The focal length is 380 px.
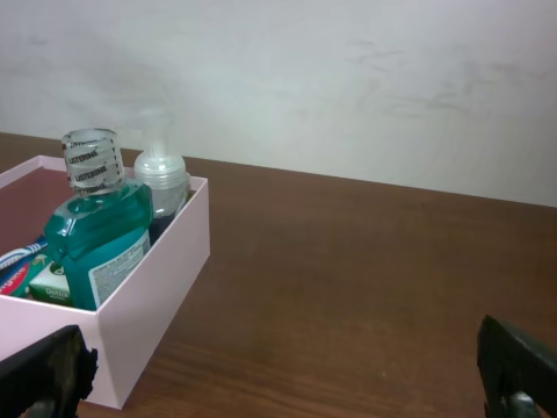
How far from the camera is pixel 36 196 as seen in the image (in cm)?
38.4

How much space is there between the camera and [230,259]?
411mm

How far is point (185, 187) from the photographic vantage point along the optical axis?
32.8cm

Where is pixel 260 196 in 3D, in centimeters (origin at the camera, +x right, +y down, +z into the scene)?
(-2.7, -1.8, 54.8)

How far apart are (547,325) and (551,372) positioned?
35.9 cm

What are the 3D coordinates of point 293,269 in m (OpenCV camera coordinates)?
(0.015, 0.065, 0.404)

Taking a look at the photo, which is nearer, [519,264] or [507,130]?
[519,264]

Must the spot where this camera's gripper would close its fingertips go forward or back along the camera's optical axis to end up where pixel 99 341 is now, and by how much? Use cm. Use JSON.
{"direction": "forward", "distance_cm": 12.2}

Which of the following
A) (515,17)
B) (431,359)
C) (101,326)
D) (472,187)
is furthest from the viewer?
(472,187)

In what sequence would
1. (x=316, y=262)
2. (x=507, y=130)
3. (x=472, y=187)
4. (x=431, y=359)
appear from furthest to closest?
(x=472, y=187) > (x=507, y=130) > (x=316, y=262) > (x=431, y=359)

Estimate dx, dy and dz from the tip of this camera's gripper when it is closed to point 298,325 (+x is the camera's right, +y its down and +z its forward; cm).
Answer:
(2.1, 6.9, 24.0)

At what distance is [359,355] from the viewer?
31.0 centimetres

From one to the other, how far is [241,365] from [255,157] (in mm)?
409

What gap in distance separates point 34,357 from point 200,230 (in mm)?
299

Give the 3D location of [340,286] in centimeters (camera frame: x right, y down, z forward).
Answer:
(6.3, 7.8, 38.5)

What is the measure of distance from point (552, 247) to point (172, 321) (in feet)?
1.528

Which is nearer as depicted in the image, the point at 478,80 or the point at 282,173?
the point at 478,80

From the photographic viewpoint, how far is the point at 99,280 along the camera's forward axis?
24.0 centimetres

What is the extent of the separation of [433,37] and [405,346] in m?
0.410

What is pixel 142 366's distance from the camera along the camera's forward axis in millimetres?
278

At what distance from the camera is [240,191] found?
0.559 m

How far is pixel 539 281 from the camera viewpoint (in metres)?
0.416

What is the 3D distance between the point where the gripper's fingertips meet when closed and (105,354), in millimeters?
172

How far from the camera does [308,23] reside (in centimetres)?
53.3

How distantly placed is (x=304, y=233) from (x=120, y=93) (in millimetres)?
416

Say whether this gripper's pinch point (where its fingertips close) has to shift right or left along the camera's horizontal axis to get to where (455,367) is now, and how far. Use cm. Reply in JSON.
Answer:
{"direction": "right", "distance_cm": 14.6}

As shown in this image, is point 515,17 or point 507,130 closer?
point 515,17
